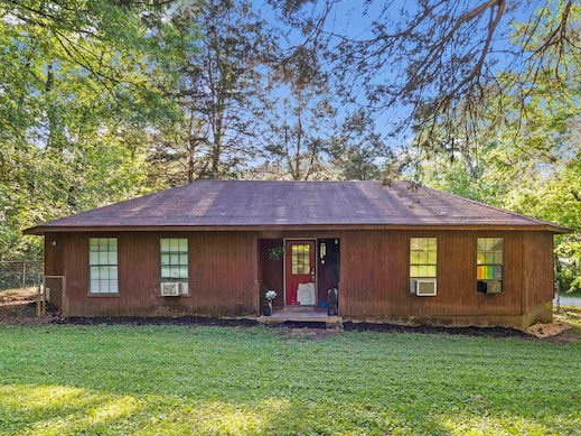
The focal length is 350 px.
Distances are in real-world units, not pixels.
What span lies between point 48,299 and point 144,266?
260cm

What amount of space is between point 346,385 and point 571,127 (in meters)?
7.01

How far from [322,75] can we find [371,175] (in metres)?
1.84

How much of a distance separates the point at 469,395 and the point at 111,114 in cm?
937

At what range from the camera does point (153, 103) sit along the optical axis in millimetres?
8446

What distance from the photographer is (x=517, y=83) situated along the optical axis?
497 cm

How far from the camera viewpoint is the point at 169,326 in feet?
23.9

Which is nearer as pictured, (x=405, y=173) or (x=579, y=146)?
(x=405, y=173)

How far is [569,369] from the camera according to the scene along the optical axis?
15.2ft

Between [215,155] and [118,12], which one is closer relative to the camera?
[118,12]

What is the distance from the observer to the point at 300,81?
493 cm

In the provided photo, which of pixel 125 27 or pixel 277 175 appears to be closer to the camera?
pixel 125 27

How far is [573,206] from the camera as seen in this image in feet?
34.2

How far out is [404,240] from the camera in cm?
759

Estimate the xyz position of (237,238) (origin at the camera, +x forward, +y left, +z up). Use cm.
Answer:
(800, 115, -45)

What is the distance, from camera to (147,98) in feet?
27.6

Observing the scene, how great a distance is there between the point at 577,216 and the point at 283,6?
1112 cm

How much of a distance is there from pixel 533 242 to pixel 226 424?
7626 millimetres

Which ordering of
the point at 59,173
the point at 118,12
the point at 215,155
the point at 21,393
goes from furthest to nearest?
the point at 215,155 > the point at 59,173 > the point at 118,12 > the point at 21,393

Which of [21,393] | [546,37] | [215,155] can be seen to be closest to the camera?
[21,393]

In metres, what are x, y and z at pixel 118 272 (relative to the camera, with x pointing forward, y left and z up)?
(8.28, 3.86, -1.24)

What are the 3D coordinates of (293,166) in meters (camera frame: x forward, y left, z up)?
(18.95, -0.22, 2.74)

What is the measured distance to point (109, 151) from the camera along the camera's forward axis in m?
14.3
